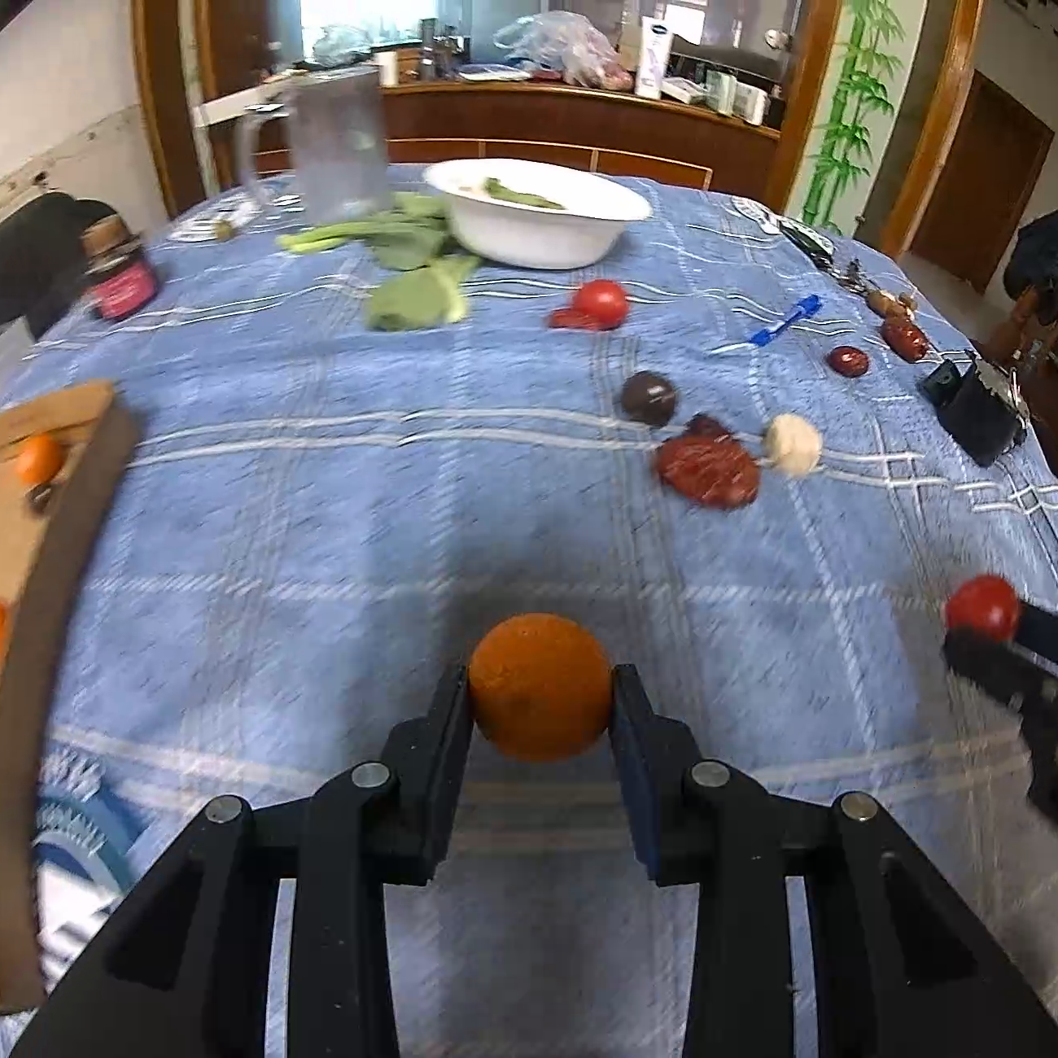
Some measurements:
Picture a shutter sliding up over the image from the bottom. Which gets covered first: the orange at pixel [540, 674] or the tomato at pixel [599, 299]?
the orange
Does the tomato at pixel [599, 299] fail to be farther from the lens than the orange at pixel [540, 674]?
no
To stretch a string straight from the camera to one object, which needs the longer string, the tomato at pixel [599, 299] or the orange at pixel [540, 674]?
the tomato
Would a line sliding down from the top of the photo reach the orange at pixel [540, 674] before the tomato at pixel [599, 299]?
no
